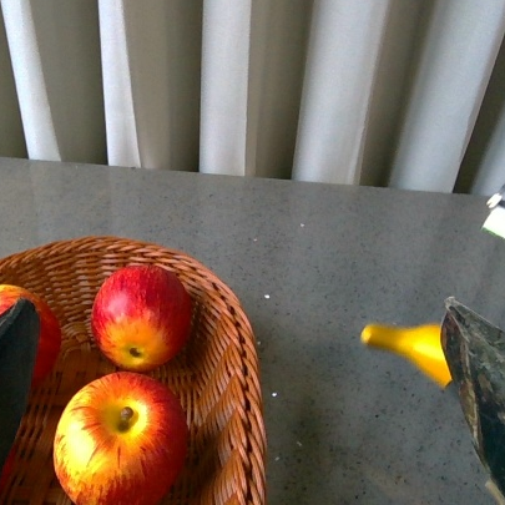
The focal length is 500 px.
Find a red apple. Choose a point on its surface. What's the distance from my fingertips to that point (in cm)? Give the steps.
Where the fingertips would meet: pixel (233, 317), depth ≈ 10.2 cm
Red apple: pixel (120, 445), depth ≈ 24.7 cm
Forward = object depth - fingertip depth = 24.7 - 10.2 = 14.5 cm
Right of the fingertips ≈ -4.4 cm
Down from the fingertips ≈ 9.5 cm
Distance = sqrt(forward^2 + right^2 + down^2) = sqrt(14.5^2 + (-4.4)^2 + 9.5^2) = 17.9 cm
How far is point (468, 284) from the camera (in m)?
0.490
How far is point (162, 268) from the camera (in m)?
0.363
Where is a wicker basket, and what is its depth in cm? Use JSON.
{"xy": [213, 379], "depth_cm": 33.7}
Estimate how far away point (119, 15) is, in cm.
55.4
